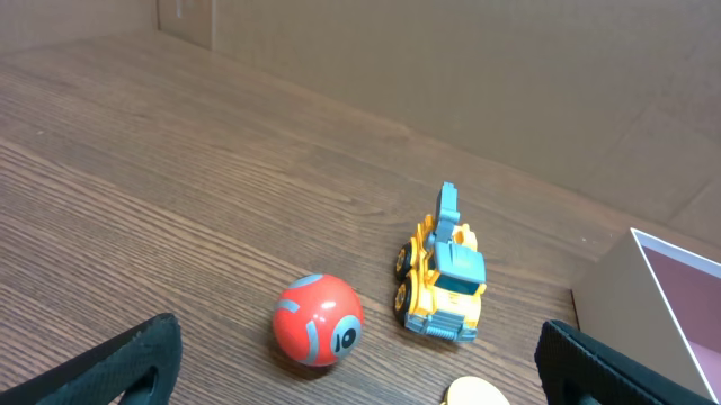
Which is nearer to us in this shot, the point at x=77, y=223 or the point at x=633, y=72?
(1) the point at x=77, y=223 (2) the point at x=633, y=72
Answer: 1
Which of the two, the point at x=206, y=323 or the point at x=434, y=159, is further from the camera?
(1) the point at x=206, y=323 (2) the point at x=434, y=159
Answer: 2
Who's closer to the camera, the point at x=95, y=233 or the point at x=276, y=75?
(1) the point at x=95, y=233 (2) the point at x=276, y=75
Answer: 1
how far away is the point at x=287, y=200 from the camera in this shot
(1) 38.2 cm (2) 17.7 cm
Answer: 1
